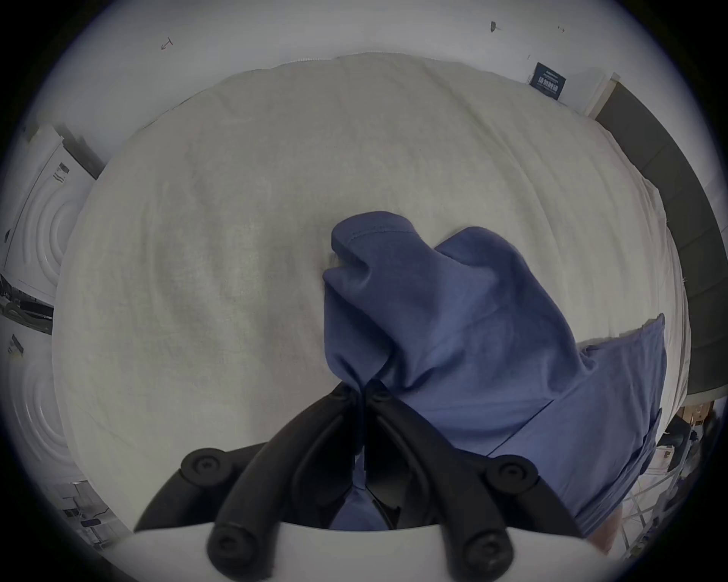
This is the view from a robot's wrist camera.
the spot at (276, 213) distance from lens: 6.0 inches
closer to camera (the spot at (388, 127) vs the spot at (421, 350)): the spot at (421, 350)
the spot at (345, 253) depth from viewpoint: 4.7 inches
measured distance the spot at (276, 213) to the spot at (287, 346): 4.0 inches
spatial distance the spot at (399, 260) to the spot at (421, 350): 1.9 inches
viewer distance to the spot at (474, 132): 7.4 inches
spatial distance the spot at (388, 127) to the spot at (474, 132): 4.2 inches
